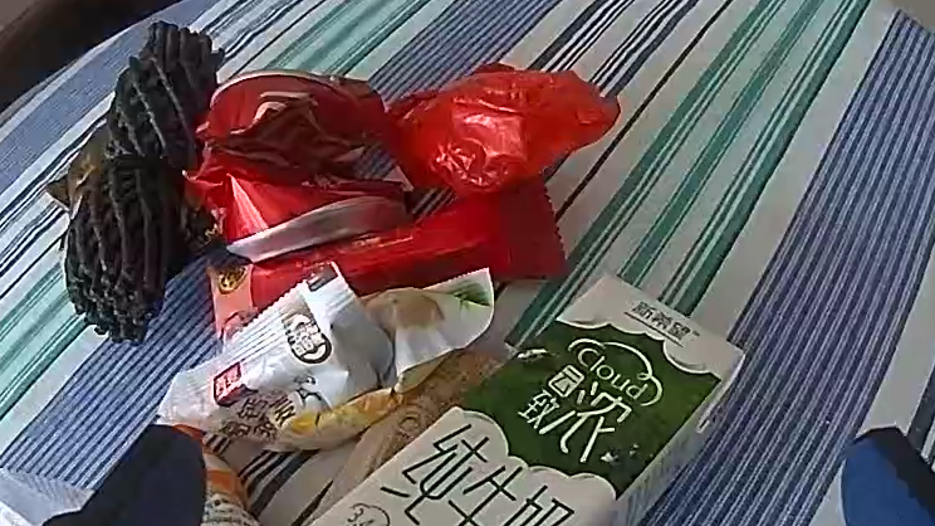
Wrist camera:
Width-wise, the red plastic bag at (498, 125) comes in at 0.039 m.
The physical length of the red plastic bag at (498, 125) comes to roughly 0.068 m.
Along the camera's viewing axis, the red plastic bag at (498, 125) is 0.231 m out.
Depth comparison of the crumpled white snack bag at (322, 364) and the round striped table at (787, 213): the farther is the round striped table.
